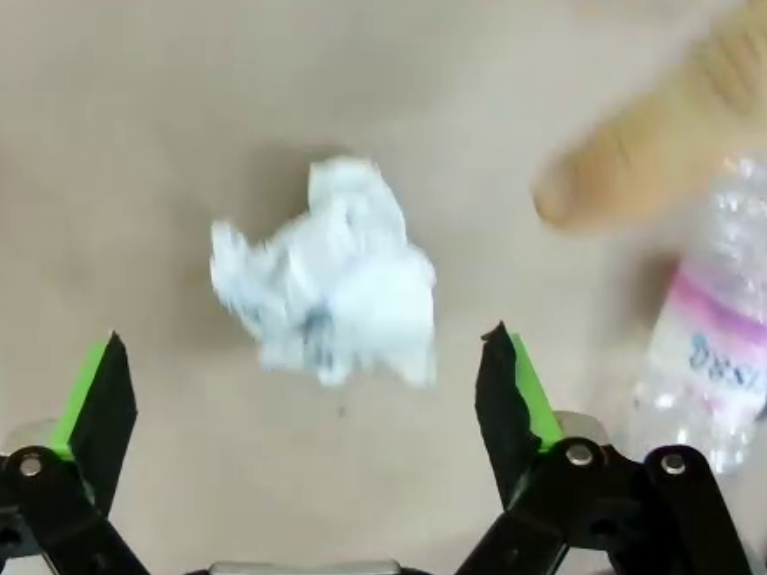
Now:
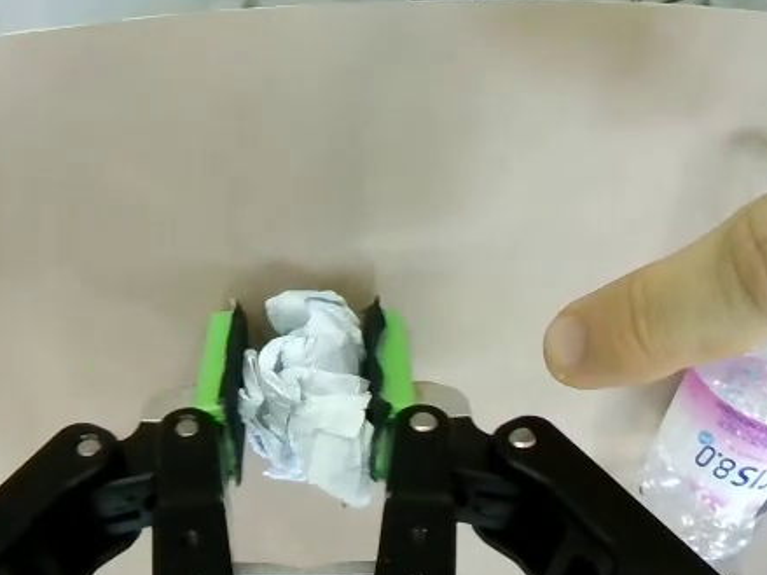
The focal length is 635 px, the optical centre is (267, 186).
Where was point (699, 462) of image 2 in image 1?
[694, 365]
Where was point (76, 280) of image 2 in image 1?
[75, 171]
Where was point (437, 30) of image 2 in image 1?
out of view
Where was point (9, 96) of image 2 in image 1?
out of view
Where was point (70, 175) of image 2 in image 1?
[74, 65]
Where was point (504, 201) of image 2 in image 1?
[489, 95]
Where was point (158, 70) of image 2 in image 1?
out of view
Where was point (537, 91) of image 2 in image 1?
out of view
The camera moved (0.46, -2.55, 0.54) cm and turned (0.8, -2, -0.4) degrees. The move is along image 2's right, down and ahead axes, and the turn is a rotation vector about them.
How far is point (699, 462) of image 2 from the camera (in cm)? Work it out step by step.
Same point in image 1: (694, 365)
Lens distortion: too large to triangulate
Depth ≈ 14.5 cm
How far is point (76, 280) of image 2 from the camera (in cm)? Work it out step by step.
Same point in image 1: (75, 171)
Lens distortion: too large to triangulate
Depth ≈ 15.4 cm
